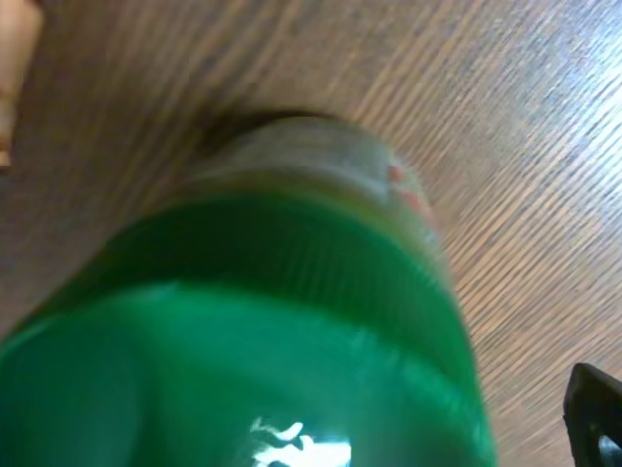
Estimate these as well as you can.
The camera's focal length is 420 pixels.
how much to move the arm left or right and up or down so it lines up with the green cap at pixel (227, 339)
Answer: 1.2 centimeters left and 4.4 centimeters up, roughly.
